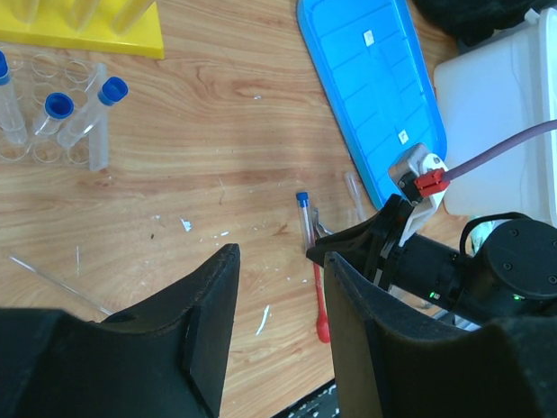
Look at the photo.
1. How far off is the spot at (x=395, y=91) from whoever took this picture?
About 54 cm.
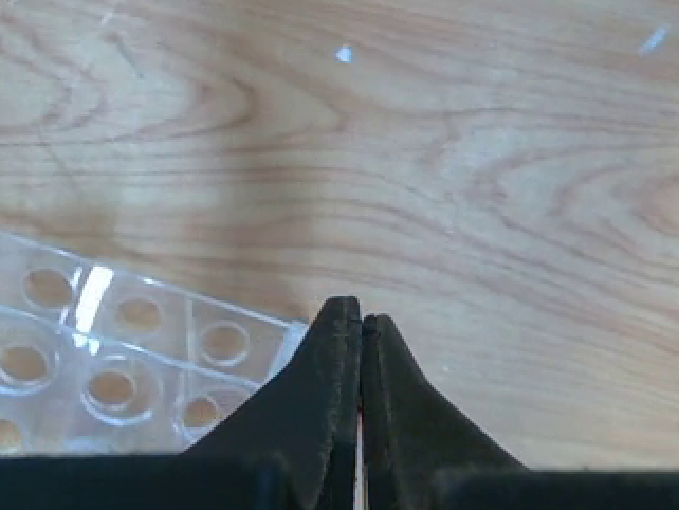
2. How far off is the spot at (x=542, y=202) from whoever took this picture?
About 18 cm.
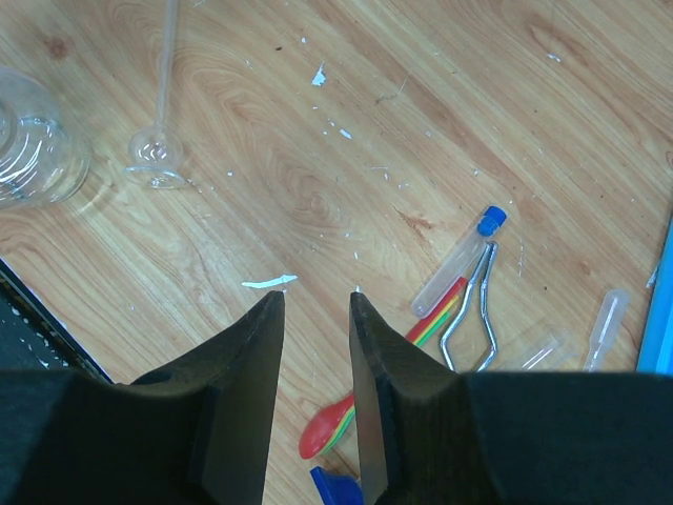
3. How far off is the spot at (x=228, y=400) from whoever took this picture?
About 7 cm.
